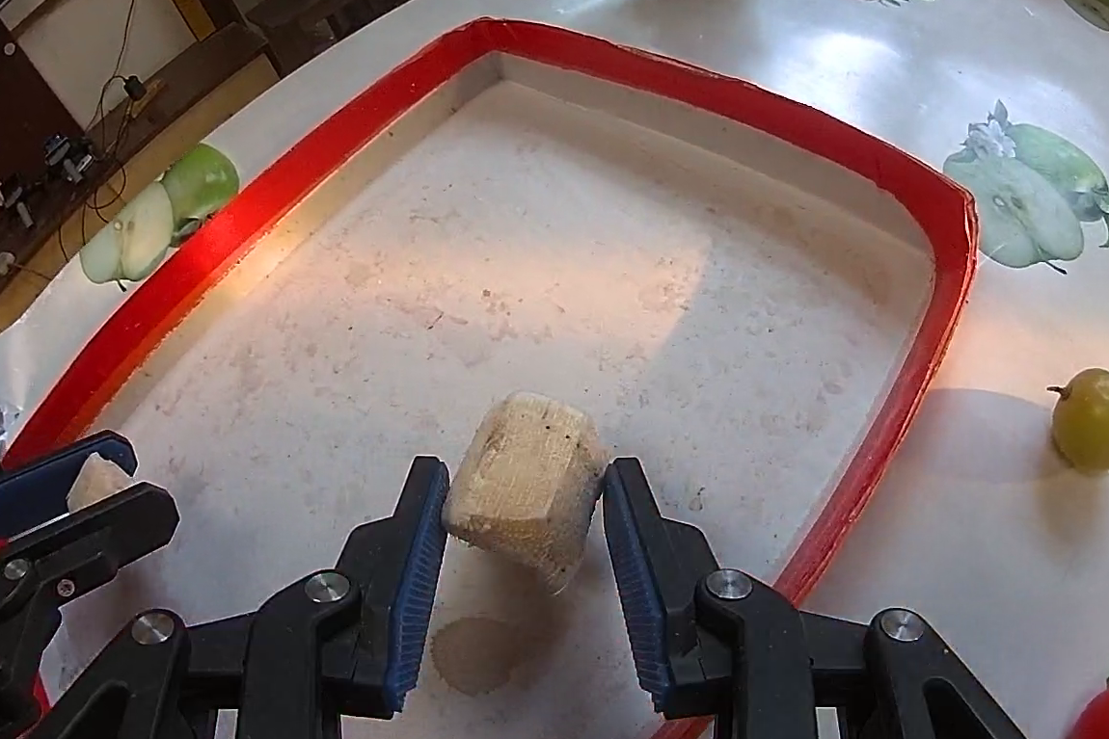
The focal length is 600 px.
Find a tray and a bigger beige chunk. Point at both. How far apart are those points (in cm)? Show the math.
Tray: at (663, 247), depth ≈ 17.4 cm
Bigger beige chunk: at (525, 490), depth ≈ 10.7 cm
Offset in the image plane ≈ 6.8 cm
Depth offset = 17.4 - 10.7 = 6.7 cm
Distance = √(offset in the image plane² + depth offset²) = √(6.8² + 6.7²) = 9.5 cm
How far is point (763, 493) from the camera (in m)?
0.128
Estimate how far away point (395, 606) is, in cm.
7.8
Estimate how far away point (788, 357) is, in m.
0.145
